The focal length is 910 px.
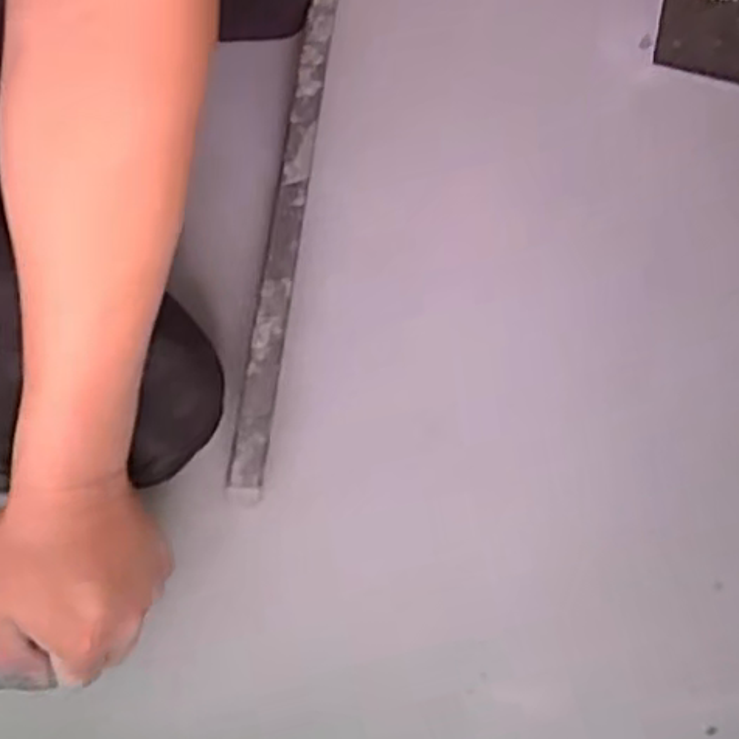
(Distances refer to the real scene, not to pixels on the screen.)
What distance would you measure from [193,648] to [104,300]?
0.311 m

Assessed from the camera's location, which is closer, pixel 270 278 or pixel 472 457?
pixel 270 278

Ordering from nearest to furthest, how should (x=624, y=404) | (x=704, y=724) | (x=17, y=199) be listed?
1. (x=17, y=199)
2. (x=704, y=724)
3. (x=624, y=404)

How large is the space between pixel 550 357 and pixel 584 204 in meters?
0.135

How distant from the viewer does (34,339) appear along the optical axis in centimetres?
42.8

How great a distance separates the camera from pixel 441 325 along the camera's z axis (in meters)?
0.760

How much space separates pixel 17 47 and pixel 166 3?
2.70 inches

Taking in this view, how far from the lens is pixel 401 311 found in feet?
2.462

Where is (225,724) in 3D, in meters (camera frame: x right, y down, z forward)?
(-0.095, 0.236, 0.610)

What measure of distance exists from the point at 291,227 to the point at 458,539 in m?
0.249

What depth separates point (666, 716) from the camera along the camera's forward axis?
57.3 centimetres

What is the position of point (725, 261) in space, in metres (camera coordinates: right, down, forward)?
(0.286, -0.087, 0.725)

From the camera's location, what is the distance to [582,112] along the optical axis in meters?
0.774

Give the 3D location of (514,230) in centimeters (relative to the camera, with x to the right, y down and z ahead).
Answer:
(12.7, -12.1, 78.9)

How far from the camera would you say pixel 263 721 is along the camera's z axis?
23.99 inches

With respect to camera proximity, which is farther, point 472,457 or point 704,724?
point 472,457

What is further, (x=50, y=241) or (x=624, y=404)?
(x=624, y=404)

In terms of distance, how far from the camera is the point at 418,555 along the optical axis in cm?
64.7

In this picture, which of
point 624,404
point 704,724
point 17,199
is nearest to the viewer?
point 17,199

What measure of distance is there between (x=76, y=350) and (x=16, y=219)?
65 millimetres

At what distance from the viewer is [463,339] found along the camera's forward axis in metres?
0.758

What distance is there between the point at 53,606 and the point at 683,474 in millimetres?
469

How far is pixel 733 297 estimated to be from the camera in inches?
28.62
